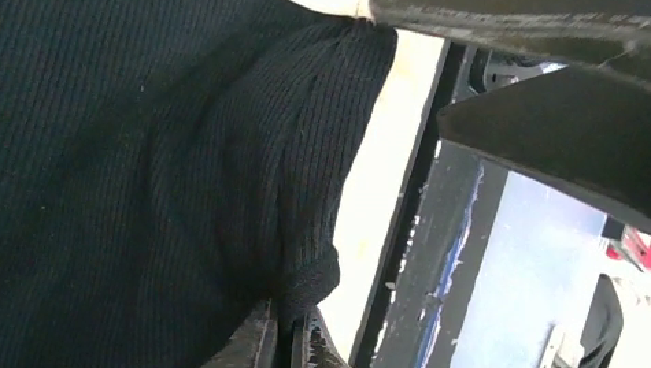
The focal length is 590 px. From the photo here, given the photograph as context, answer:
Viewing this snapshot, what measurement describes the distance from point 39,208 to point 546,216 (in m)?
0.483

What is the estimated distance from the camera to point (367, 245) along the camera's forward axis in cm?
31.2

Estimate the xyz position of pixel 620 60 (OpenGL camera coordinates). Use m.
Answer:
(0.058, 0.024, -0.117)

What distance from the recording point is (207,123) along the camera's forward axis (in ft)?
0.552

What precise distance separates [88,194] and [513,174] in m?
0.354

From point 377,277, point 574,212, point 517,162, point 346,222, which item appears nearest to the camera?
point 517,162

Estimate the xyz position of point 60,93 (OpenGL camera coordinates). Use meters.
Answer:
(-0.067, 0.023, -0.149)

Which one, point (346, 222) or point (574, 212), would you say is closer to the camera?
point (346, 222)

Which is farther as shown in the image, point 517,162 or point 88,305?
point 517,162

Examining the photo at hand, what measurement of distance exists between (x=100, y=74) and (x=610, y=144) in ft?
0.502

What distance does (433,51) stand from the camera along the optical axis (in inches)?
12.86

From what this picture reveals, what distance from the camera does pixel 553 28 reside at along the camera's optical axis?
0.126 metres

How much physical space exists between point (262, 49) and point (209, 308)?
7.8cm

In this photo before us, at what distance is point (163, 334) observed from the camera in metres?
0.162

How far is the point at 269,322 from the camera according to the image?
122mm

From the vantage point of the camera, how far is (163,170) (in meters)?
0.164

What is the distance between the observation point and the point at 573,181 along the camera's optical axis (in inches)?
7.37
